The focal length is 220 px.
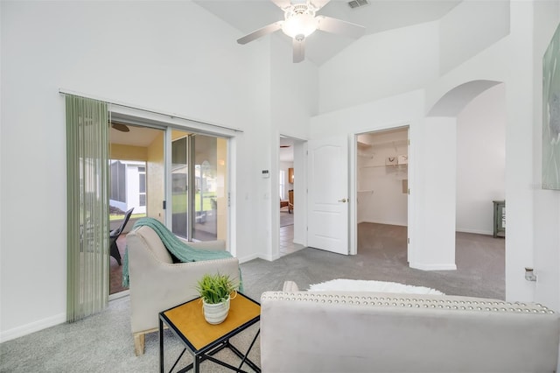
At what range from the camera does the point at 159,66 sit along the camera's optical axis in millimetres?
2648

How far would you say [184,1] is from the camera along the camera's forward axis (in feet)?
9.38

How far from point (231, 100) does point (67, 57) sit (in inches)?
71.3

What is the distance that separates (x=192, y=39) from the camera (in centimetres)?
295

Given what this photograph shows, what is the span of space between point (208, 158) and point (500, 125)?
6293 millimetres

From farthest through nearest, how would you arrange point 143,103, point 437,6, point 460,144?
point 460,144, point 437,6, point 143,103

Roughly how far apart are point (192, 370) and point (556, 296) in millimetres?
2525

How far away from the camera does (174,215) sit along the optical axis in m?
3.10

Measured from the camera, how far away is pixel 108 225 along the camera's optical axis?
2207mm

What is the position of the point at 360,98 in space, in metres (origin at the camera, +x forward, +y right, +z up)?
(4.18, 1.52, 1.65)

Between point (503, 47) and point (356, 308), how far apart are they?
289cm

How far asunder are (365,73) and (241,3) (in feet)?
7.83

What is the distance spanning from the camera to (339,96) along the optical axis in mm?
4449

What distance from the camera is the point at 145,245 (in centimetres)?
157

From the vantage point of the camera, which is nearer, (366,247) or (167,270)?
(167,270)

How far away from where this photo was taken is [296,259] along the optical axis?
145 inches

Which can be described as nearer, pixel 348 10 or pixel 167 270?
pixel 167 270

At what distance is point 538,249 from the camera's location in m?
1.75

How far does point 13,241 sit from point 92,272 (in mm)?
622

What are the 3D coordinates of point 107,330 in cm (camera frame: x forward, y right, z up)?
(189, -147, -123)

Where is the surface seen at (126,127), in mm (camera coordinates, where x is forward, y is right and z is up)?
(2594, -1791, 689)

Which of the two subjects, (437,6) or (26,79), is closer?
(26,79)

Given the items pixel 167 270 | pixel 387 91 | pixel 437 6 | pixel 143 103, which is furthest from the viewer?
pixel 387 91
